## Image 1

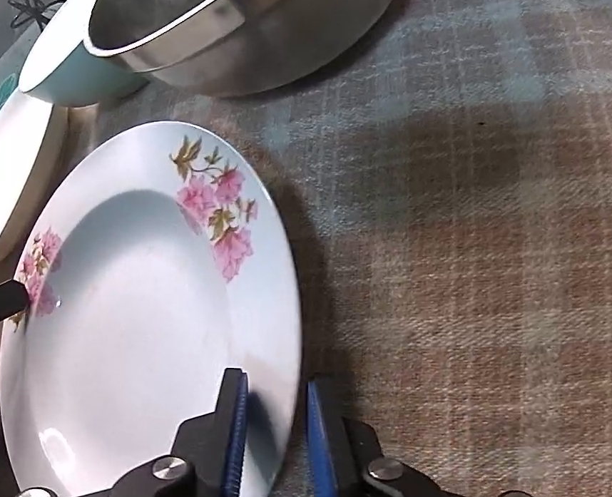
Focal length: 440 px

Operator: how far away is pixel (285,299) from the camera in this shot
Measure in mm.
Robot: approximately 125mm
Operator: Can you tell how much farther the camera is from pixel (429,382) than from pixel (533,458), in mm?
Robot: approximately 21mm
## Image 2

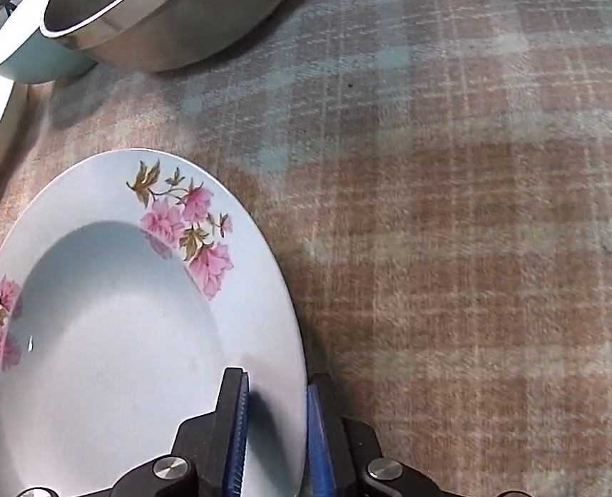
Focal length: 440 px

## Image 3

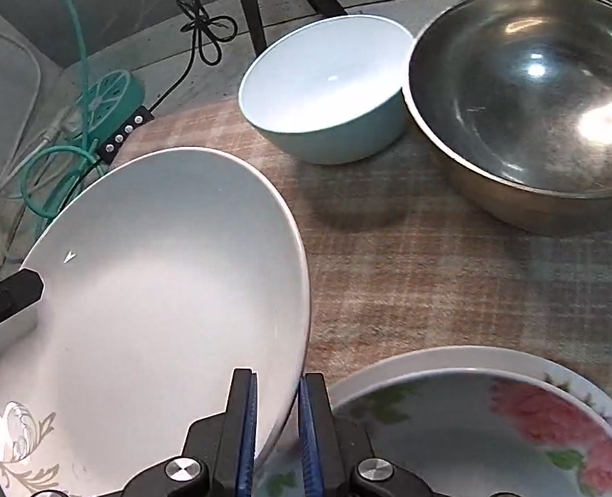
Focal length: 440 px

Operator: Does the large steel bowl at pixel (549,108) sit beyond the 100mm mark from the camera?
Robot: yes
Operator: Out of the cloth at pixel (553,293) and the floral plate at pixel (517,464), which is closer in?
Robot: the floral plate
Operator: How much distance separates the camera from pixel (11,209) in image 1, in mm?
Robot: approximately 233mm
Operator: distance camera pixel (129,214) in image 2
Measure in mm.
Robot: approximately 163mm
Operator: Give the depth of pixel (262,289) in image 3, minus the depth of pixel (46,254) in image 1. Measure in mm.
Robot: -57mm
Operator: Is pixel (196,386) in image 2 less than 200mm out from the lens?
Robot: yes
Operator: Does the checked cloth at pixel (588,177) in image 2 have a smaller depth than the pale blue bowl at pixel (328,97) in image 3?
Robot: yes
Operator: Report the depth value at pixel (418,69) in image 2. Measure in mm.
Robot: approximately 160mm
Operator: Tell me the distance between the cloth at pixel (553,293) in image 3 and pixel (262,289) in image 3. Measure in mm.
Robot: approximately 144mm
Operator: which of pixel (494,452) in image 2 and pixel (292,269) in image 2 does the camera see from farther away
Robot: pixel (292,269) in image 2
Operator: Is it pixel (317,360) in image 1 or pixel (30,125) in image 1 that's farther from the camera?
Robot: pixel (30,125) in image 1
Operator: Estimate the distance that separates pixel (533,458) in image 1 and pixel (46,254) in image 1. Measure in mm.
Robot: approximately 241mm
